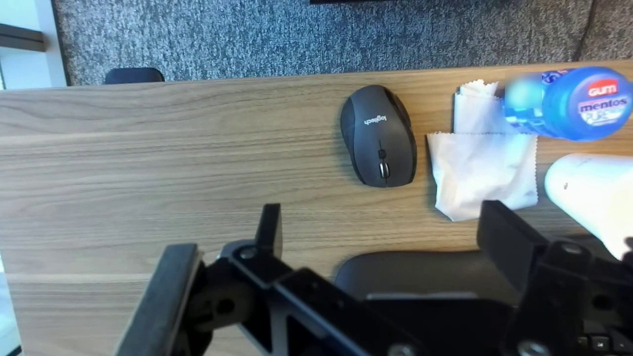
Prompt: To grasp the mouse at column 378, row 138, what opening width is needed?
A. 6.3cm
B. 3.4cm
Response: A.

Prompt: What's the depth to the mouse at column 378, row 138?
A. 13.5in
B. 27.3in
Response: A.

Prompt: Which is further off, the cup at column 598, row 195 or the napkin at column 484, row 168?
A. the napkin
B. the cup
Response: A.

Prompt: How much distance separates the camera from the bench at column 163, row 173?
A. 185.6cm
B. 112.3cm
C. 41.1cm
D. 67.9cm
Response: C.

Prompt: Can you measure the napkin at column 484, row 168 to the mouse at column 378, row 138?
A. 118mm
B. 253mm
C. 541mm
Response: A.

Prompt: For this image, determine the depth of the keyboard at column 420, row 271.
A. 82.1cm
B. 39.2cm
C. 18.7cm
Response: B.

